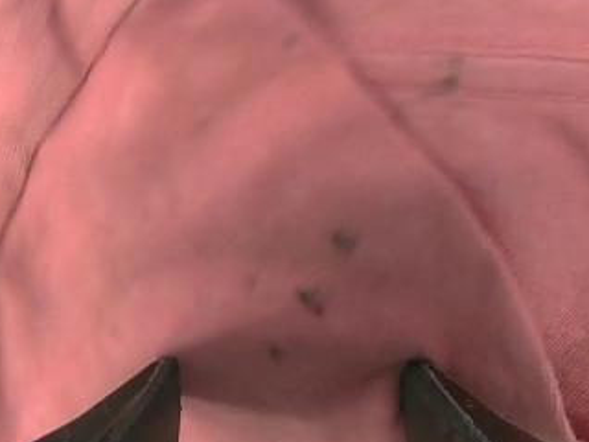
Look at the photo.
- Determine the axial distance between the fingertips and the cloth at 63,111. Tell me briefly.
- Around 2.9 cm to go.
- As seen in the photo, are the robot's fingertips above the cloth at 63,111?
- No.
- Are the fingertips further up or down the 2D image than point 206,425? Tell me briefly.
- The fingertips are further up in the 2D image.
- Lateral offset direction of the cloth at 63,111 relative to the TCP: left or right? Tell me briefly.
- Left, I think.
